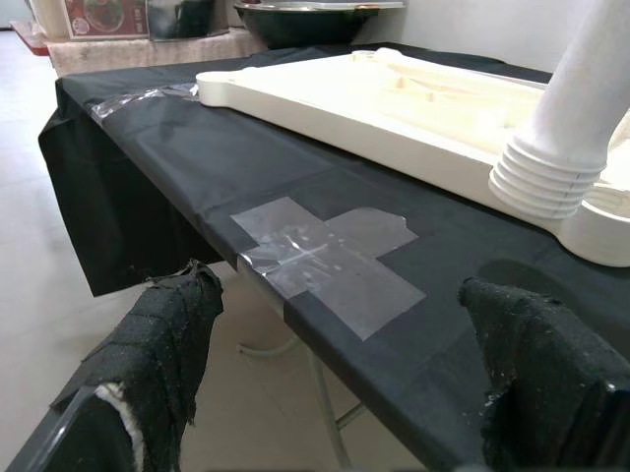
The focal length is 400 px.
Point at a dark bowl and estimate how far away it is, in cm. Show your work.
Location: (281, 29)
Edge pixels: (245, 25), (358, 30)
Span in the image = √((358 - 245)² + (30 - 25)²) = 113 px
Actual span ≈ 26.2 cm
Depth = focal length · actual span / span in the image = 400 · 26.2 / 113 = 92.7 cm
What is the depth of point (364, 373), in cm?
18.8
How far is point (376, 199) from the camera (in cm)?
32.7
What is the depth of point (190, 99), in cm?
53.4
